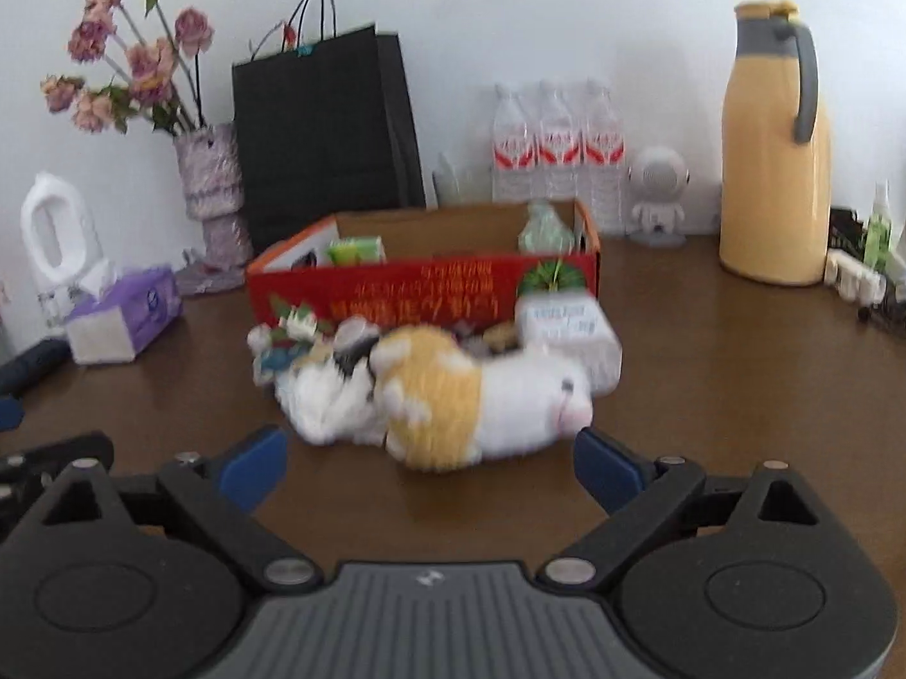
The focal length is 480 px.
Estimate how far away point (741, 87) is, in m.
0.397
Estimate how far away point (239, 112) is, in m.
0.631
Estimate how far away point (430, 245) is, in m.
0.624
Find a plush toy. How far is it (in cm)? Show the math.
Location: (453, 410)
Edges: (377, 405), (588, 378)
Apparent size = √((588 - 377)² + (405 - 378)²) = 213 px
True size ≈ 11.6 cm
Depth = focal length × true size / apparent size = 480 × 11.6 / 213 = 26.1 cm
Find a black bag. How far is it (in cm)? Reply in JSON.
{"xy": [325, 134], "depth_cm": 61.3}
